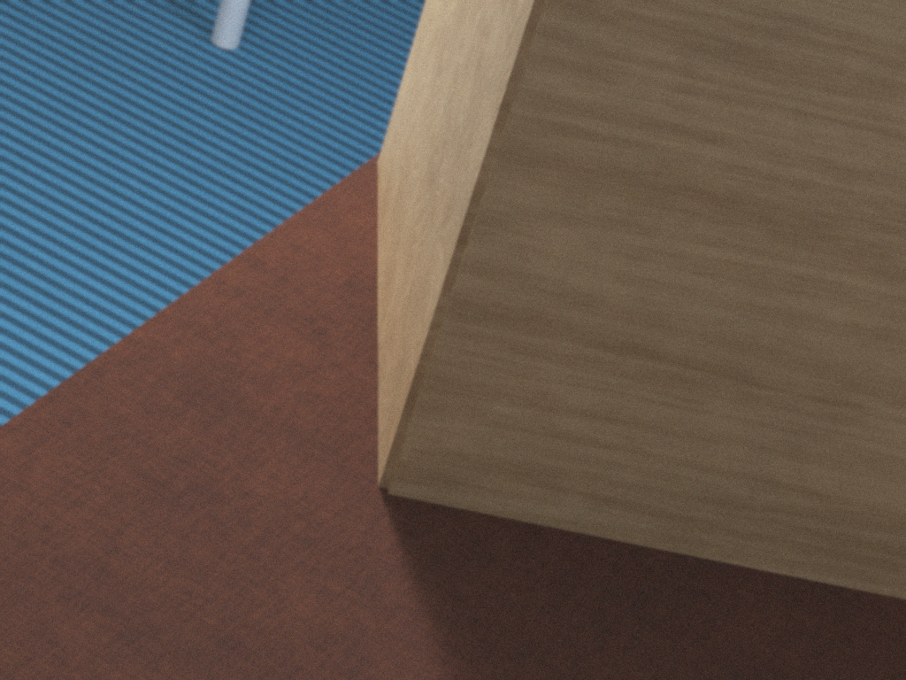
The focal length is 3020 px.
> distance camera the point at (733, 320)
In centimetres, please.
Relative to the camera, the point at (733, 320) sits at a depth of 116.9 cm.
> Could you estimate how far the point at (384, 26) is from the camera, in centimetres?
The point at (384, 26) sits 313.6 cm from the camera.
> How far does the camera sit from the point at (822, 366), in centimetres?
The range from the camera to the point at (822, 366) is 118.2 cm.
